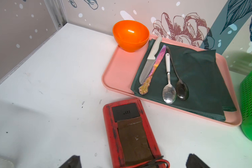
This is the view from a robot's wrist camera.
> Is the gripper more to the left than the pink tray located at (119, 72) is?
no
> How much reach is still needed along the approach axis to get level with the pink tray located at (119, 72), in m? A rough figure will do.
Approx. 0.26 m.
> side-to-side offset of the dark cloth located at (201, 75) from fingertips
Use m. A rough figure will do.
From here, 0.21 m right.
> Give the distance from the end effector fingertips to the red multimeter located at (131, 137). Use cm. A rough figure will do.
It's 11 cm.
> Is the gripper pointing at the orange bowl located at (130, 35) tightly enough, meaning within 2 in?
no
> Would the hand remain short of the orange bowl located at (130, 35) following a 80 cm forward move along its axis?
no
